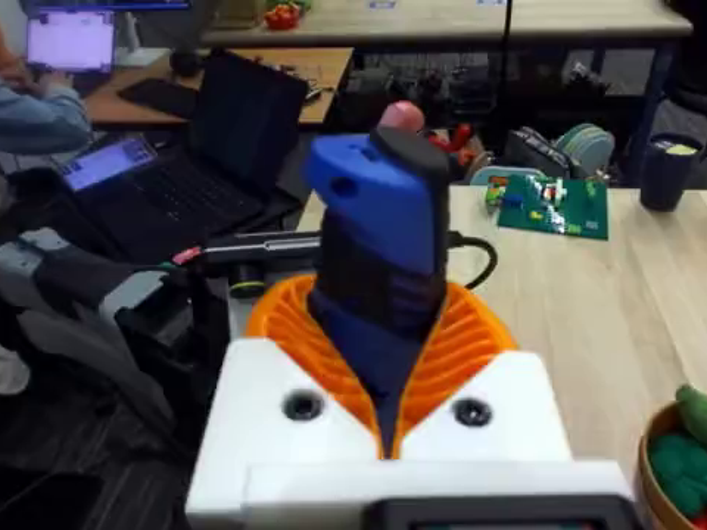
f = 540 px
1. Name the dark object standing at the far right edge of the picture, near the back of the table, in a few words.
A dark cup-shaped container
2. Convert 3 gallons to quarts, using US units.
Three US gallons equal 12 US quarts.
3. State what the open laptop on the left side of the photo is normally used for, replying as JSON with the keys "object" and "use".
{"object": "laptop", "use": "computing tasks such as typing, browsing and running software"}
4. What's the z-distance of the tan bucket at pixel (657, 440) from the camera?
437 mm
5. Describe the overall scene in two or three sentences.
A gripper with white and orange jaws holds a blue and black object in the foreground, in what looks like a workshop or office. Light wooden tables stand to the right and in the background, with a green board carrying small colourful pieces on one of them. On the left are an open laptop and part of a person working at another screen.
